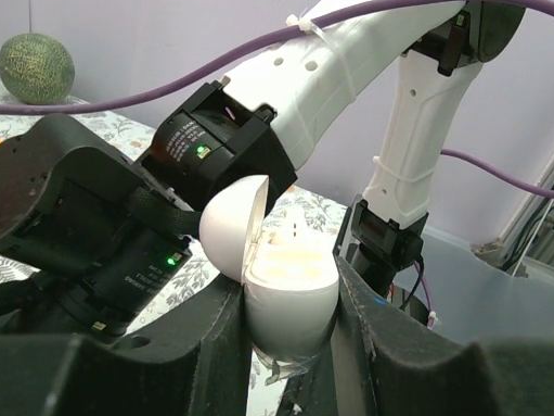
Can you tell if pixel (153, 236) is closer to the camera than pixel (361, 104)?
Yep.

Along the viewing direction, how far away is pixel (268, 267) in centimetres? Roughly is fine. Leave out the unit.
12

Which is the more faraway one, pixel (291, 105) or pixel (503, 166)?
pixel (503, 166)

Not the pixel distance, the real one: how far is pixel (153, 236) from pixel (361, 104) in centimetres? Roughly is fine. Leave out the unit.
60

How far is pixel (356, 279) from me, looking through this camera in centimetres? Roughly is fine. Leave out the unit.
12

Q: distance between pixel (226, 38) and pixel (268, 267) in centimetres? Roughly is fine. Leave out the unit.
74

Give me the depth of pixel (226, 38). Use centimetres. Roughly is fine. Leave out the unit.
78

